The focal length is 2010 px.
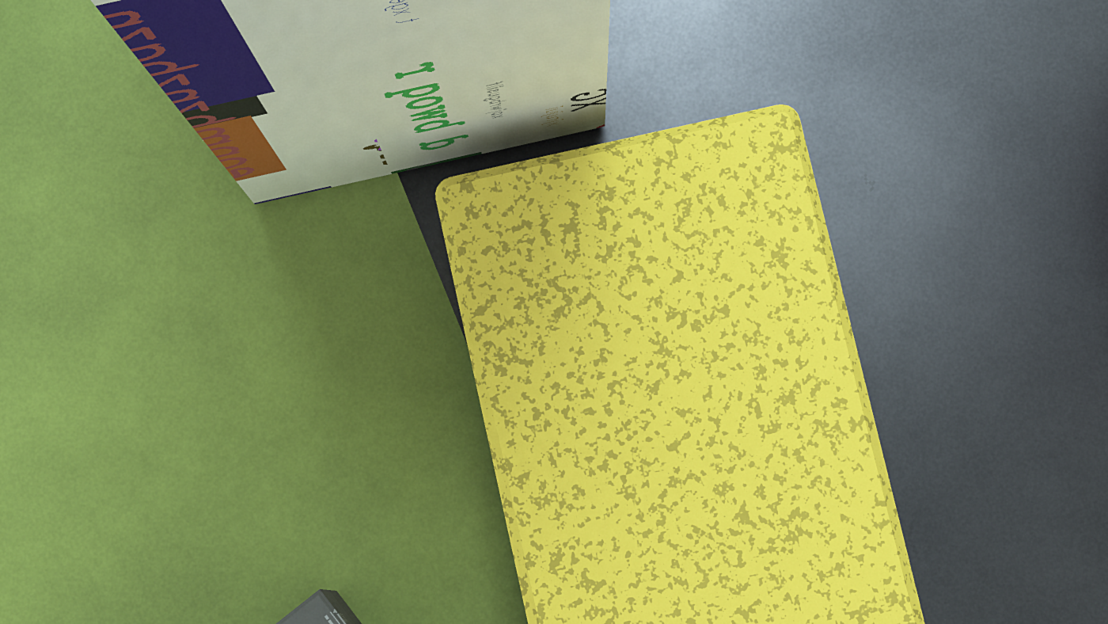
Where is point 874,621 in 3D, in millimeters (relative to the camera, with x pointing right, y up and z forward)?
(57, -55, 359)

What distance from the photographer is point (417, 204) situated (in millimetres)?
399

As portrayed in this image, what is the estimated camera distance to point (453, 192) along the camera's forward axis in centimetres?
37.2

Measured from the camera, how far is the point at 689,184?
14.64 inches

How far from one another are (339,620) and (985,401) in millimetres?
132

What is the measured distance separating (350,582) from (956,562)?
0.117 meters

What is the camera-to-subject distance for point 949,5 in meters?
0.403

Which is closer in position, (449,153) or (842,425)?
(842,425)

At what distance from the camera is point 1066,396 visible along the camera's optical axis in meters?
0.391

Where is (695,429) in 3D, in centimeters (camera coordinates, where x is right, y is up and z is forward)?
(2.6, -2.1, 36.5)

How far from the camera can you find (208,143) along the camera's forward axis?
34.6 centimetres

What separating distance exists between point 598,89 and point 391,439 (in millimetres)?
80

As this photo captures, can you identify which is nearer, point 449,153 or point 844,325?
point 844,325

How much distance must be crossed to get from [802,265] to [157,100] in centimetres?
13.3

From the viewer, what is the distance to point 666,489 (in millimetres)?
363

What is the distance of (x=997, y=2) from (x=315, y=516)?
17.0 centimetres

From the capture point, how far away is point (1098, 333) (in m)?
0.393

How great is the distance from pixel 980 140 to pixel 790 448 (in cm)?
8.0

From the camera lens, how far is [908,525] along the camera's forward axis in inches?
15.26

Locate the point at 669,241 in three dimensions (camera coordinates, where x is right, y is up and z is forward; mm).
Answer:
(21, 13, 370)
